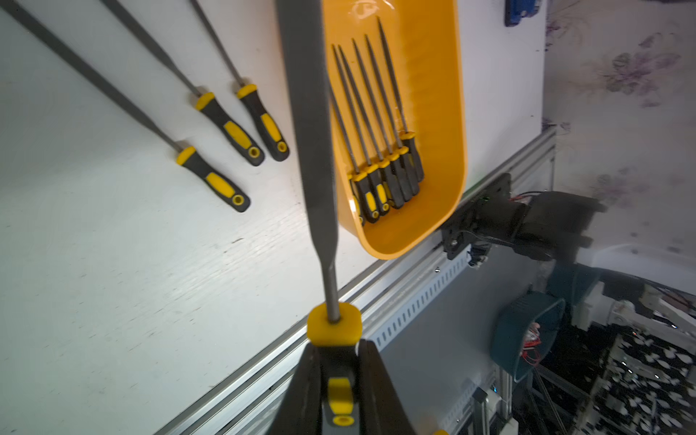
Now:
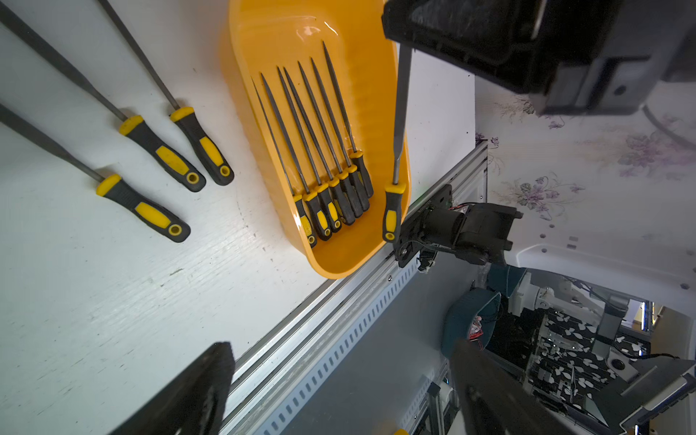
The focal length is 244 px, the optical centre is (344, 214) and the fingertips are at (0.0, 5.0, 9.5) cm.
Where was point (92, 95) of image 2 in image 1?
[176, 74]
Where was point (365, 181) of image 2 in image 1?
[416, 164]
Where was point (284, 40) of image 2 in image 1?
[340, 17]
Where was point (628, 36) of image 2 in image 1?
out of view
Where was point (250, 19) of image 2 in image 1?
out of view
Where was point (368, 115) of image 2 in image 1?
[422, 93]
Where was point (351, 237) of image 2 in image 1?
[399, 221]
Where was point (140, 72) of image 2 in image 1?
[213, 53]
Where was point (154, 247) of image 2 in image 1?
[220, 215]
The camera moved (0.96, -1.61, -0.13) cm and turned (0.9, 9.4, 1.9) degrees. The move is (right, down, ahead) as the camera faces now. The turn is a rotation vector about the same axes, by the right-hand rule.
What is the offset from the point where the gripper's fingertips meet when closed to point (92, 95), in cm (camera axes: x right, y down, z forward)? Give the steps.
Same point in image 1: (176, 74)
Lens distortion: small, but non-square pixels can throw off triangulation
Depth by eye ≈ 15.5 cm
Right of the camera ≈ -16.0 cm
Down from the camera ≈ -7.1 cm
From the fingertips = (right, down, depth) − fingertips = (-16.0, -7.1, 15.5) − (0.0, 5.0, 9.5) = (-16.0, -12.1, 6.0) cm
Would closing now pinch that exact spot? no
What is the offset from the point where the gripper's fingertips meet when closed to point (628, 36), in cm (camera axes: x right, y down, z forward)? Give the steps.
Same point in image 1: out of view, so can't triangulate
Depth by eye ≈ 7.9 cm
Right of the camera ≈ 9.2 cm
Down from the camera ≈ -5.4 cm
From the fingertips = (right, down, depth) − fingertips = (9.2, -5.4, 7.9) − (0.0, 5.0, 9.5) = (9.2, -10.4, -1.6) cm
Would closing now pinch that exact spot? no
